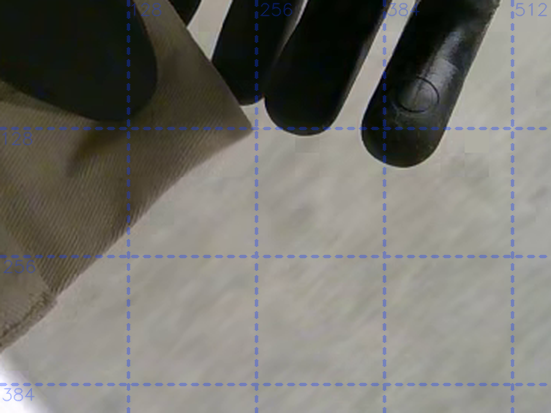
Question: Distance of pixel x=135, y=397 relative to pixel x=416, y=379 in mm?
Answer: Around 323 millimeters, point to point.

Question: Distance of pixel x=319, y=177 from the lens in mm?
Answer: The camera is 703 millimeters from pixel x=319, y=177.

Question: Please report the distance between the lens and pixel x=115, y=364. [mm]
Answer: The camera is 721 millimeters from pixel x=115, y=364.

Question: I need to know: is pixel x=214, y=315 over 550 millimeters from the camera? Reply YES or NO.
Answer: YES

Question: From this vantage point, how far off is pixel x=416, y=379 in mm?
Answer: It's roughly 691 millimeters from the lens.

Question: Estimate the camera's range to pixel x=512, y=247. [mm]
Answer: It's roughly 684 millimeters from the lens.

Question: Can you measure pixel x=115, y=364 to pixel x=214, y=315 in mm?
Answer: It's about 135 millimeters.

